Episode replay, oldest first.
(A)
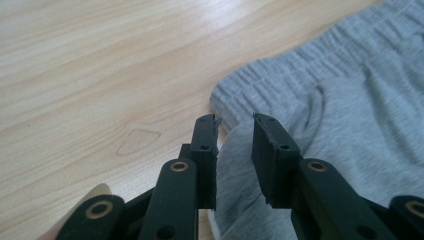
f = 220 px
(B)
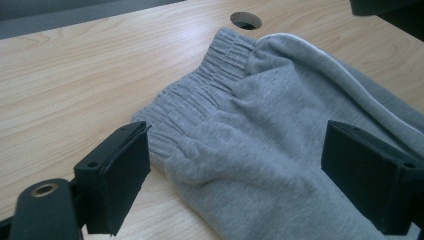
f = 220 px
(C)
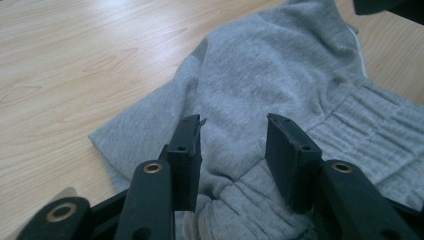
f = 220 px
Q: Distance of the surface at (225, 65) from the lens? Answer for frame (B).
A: 19.1cm
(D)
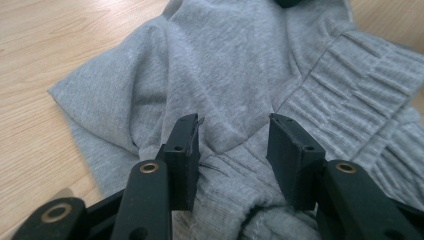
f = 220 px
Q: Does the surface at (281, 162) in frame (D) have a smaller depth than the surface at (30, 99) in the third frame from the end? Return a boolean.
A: true
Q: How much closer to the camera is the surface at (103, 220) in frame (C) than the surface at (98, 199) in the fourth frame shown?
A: 3.9cm
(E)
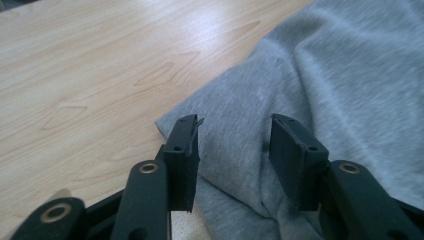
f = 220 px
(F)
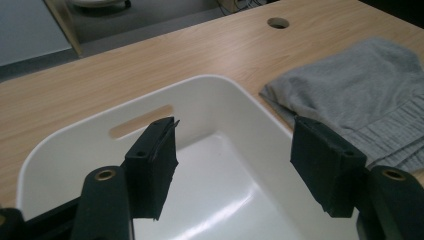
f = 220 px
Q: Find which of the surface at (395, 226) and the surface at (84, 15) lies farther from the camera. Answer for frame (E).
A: the surface at (84, 15)
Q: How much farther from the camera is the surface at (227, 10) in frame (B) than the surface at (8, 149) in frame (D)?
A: 20.4cm
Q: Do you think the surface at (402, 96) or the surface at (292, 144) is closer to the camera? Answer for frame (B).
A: the surface at (292, 144)
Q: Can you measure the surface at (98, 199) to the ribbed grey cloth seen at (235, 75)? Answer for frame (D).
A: 10.1cm
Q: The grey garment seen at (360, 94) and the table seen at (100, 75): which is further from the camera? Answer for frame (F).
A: the table
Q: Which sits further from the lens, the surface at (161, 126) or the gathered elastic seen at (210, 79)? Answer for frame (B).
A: the gathered elastic seen at (210, 79)
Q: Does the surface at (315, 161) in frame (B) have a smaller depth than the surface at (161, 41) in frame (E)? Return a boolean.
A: true
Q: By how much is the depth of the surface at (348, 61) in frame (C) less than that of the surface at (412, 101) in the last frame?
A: 10.0cm
